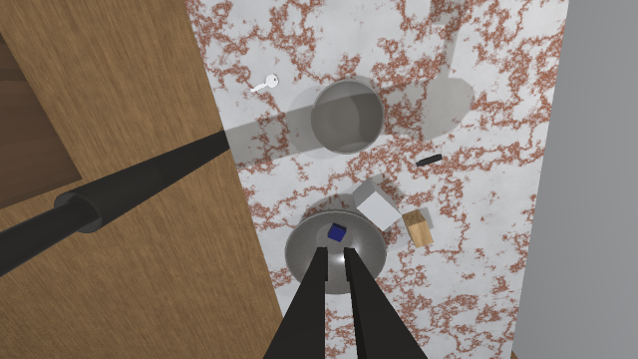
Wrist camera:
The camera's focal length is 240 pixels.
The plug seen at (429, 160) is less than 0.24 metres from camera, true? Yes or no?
No.
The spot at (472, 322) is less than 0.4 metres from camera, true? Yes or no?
No.
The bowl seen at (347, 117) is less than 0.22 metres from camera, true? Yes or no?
No.
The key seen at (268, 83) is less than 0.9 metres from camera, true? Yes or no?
Yes.
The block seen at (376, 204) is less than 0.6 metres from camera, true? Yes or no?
Yes.
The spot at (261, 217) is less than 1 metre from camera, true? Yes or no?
Yes.
